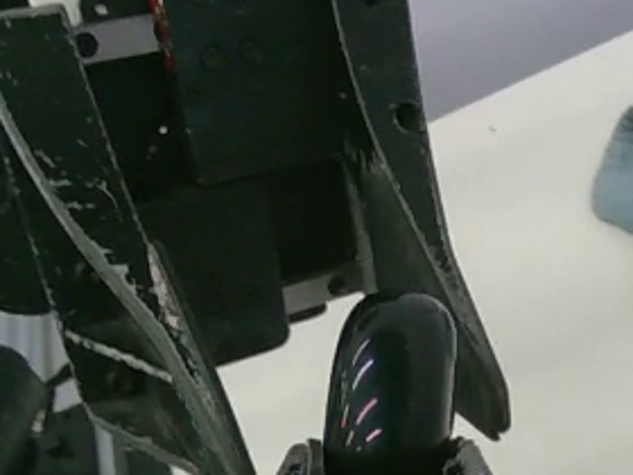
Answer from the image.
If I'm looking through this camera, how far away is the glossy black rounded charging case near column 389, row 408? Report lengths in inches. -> 5.1in
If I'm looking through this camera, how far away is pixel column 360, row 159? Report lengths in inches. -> 8.9in
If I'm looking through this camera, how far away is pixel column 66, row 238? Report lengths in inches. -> 8.0in
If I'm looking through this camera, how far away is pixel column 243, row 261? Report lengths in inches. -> 9.4in
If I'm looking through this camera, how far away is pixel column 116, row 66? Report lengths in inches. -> 8.9in
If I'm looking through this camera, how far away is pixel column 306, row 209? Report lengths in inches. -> 9.8in
